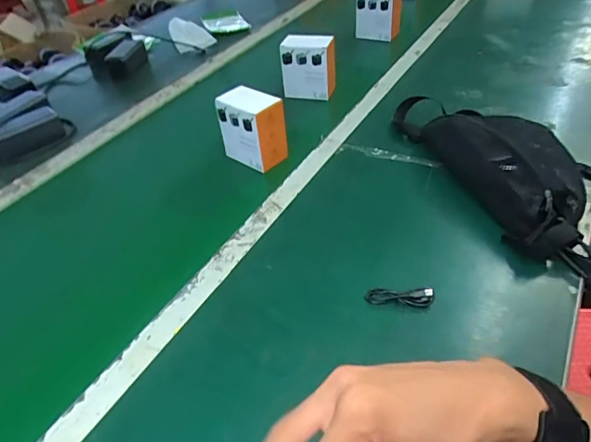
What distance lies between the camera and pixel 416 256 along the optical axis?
1.940 ft

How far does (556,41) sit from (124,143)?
0.976 m

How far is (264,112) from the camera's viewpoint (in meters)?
0.731

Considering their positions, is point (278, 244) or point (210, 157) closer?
point (278, 244)

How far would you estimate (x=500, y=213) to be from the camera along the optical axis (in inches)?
23.32

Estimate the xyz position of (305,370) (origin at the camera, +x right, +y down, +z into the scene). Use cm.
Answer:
(1.1, 16.3, 49.9)

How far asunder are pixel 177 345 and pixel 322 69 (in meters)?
0.625

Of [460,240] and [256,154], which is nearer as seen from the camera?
[460,240]

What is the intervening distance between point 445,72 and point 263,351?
0.727 meters

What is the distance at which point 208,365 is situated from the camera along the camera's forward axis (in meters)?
0.502

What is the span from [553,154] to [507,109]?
185 millimetres

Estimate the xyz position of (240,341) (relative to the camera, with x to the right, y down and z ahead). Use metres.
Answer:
(-0.063, 0.138, 0.528)

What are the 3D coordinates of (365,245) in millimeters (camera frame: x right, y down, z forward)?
(94, 33, 614)

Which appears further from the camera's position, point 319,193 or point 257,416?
point 319,193

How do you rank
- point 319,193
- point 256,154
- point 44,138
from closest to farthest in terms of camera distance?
point 319,193 < point 256,154 < point 44,138

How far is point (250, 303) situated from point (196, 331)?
0.072m

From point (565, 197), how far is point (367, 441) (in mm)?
465

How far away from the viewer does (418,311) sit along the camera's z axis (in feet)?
1.740

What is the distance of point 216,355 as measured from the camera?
51.2 centimetres

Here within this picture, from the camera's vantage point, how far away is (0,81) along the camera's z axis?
102.1cm

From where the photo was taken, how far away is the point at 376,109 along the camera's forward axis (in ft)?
2.903

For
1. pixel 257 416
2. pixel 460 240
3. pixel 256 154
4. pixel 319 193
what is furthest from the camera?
pixel 256 154

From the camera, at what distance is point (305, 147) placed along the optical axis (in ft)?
3.373
